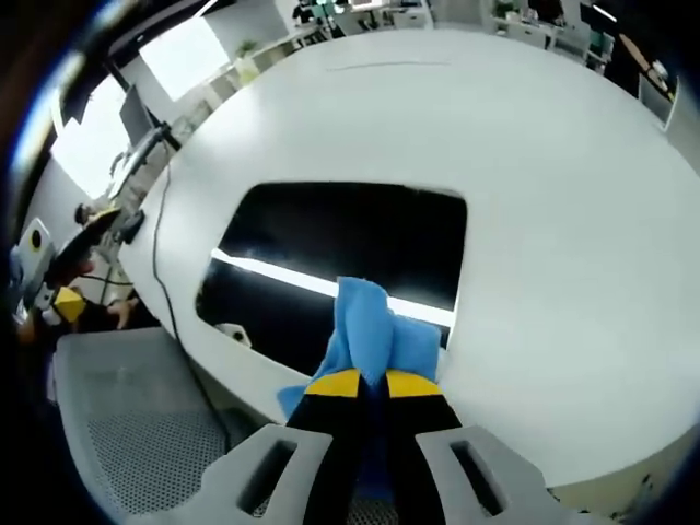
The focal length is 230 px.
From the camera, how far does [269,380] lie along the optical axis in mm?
145

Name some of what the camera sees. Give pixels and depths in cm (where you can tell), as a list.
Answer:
- mirror [328, 235]
- blue cloth [366, 329]: 10.8 cm

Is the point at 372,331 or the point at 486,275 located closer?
the point at 372,331

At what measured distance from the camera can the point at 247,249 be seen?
0.195m

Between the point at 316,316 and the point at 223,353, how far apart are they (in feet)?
0.320

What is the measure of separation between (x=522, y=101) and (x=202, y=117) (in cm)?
499.5

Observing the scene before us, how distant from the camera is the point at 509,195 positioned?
0.510 feet

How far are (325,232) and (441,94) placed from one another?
26.0cm

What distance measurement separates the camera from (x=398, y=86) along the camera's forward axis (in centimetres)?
27.0

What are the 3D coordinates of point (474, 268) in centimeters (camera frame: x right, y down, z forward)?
(7.4, 0.1, 14.1)

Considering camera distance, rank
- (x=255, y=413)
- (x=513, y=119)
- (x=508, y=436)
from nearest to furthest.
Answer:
(x=508, y=436), (x=255, y=413), (x=513, y=119)

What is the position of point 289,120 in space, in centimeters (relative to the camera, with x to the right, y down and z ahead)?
(-11.4, -23.0, 29.6)

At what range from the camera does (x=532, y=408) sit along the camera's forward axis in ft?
0.311

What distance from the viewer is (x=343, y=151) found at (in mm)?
222

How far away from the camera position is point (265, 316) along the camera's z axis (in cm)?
16.3

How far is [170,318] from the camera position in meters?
0.201

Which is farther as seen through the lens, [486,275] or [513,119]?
[513,119]

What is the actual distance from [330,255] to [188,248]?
210 millimetres
